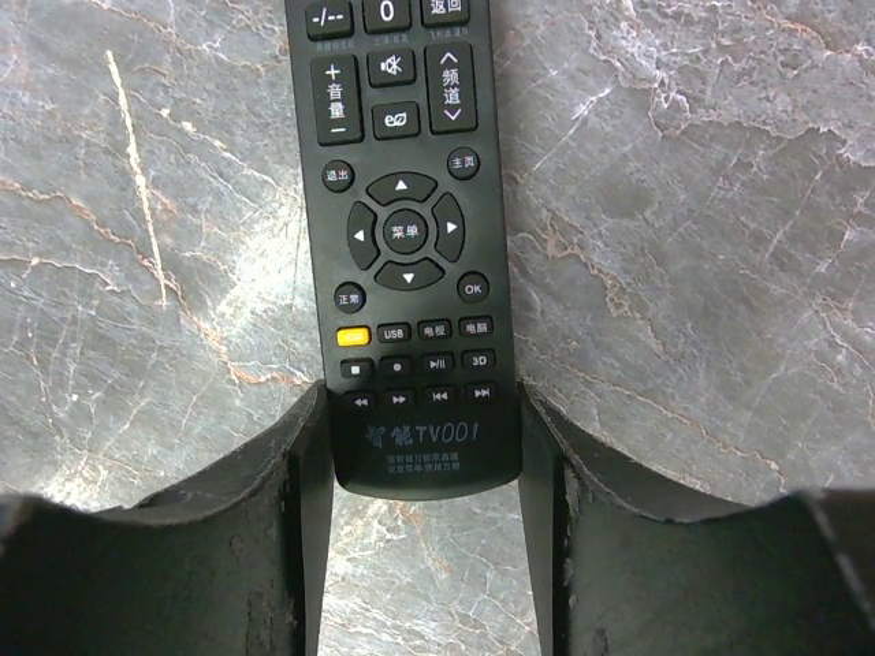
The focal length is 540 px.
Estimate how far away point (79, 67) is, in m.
0.142
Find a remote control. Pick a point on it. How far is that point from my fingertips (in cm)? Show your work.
Where the fingertips would meet: at (427, 394), depth: about 14.9 cm
Remote control: at (393, 75), depth: about 12.4 cm
Forward = object depth - fingertip depth = 12.4 - 14.9 = -2.5 cm
Right of the fingertips: about -0.8 cm
Down from the fingertips: about -7.7 cm
Distance = sqrt(forward^2 + right^2 + down^2) = sqrt((-2.5)^2 + (-0.8)^2 + (-7.7)^2) = 8.1 cm
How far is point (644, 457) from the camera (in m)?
0.155
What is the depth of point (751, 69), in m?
0.136
